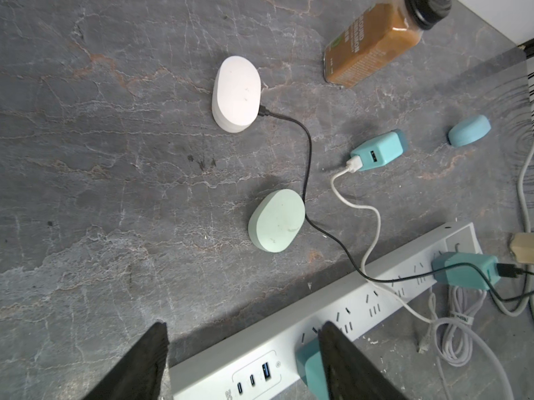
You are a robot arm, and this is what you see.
### quick one: gripper goes right, does it move away from the blue case at pixel column 469, row 130? Answer yes or no.
no

### i want the mint case at pixel column 277, row 220 where the white earbud case at pixel column 236, row 93 is. how far left/right, up/down and forward/back in camera terms? (in centimeters) A rough figure will do.
left by 4 cm, then up by 10 cm, then back by 1 cm

### Judging by the image, which way, down or up, should the blue case at pixel column 469, row 130 go to reach the mint case at pixel column 277, row 220?
down

### Look at the mint case at pixel column 277, row 220. Is the blue case at pixel column 469, row 130 closer to the camera than that, or farther?
farther

